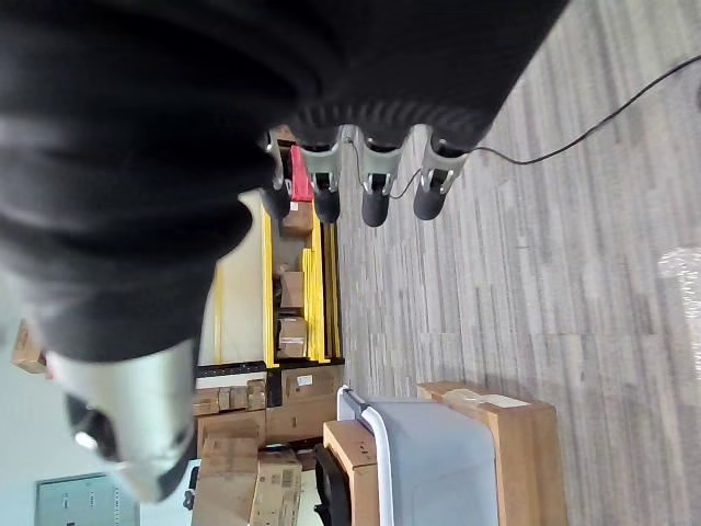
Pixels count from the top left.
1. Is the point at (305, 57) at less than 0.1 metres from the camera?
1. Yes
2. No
1. Yes
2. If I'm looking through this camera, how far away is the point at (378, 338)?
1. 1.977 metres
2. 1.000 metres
1. 1.977 metres
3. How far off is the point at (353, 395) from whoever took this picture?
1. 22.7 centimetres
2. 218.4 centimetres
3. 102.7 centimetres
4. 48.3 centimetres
3. 102.7 centimetres
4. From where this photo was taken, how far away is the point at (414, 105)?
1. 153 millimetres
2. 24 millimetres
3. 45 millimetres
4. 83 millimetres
4. 83 millimetres
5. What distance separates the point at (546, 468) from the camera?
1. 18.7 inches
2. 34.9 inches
2. 34.9 inches
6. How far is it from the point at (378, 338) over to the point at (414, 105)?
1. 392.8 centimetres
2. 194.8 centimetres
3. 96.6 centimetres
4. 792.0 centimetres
2. 194.8 centimetres
